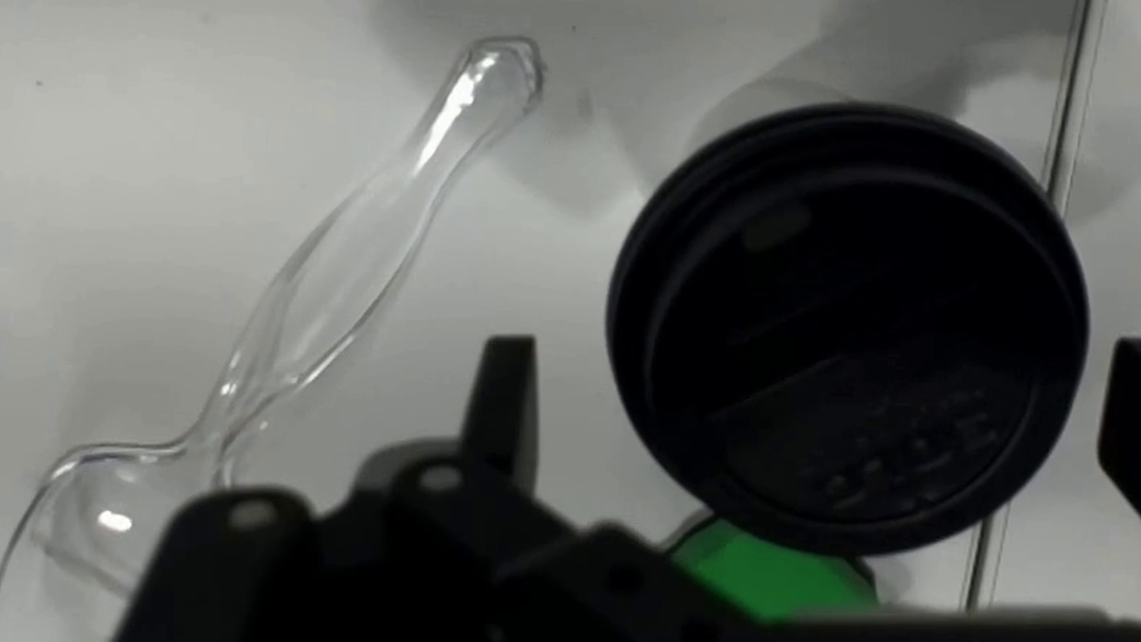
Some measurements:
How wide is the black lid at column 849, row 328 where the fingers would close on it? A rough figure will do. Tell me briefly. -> Just about 7 cm.
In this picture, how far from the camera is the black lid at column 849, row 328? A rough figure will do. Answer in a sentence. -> The black lid at column 849, row 328 sits about 16 cm away.
